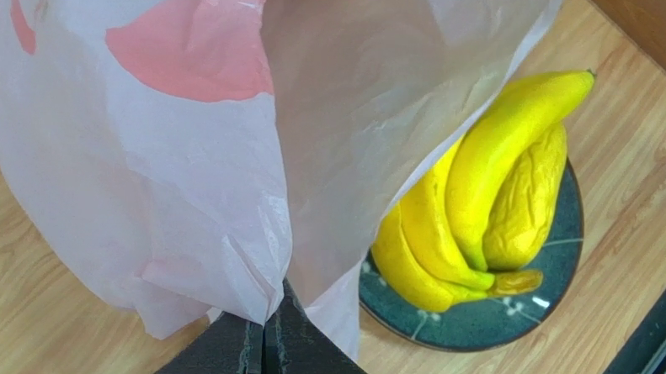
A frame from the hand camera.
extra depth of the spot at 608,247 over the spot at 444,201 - 11.5 centimetres
